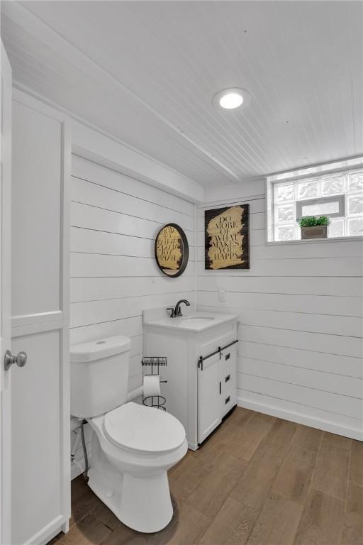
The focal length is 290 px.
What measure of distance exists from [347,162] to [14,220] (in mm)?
2359

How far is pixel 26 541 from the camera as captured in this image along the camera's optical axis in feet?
4.07

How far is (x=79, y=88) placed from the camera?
142 cm

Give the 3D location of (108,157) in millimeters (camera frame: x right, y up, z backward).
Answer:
(-480, 761, -1903)

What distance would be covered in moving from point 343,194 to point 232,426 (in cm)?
213

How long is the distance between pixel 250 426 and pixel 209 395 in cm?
53

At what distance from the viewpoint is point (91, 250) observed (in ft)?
6.32

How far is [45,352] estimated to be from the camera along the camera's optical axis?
1.31 meters

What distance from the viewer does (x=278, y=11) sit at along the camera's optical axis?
1.00 meters

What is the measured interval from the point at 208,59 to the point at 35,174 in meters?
0.89

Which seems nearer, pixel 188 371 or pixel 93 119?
pixel 93 119

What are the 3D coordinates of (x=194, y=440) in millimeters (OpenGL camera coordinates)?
(94, -1206, -2072)

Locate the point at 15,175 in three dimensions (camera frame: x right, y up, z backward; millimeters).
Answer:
(-682, 399, -1187)

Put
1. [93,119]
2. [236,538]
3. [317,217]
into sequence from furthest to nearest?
[317,217]
[93,119]
[236,538]

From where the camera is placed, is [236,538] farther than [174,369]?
No

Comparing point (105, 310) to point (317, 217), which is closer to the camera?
point (105, 310)

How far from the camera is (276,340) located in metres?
2.58

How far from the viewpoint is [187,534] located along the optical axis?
1418mm

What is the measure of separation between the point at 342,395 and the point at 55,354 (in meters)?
2.18

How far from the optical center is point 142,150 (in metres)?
2.11

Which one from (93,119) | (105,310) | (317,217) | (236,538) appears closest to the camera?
(236,538)

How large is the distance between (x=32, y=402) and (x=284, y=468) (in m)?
1.65

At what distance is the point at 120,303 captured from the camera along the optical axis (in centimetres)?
214
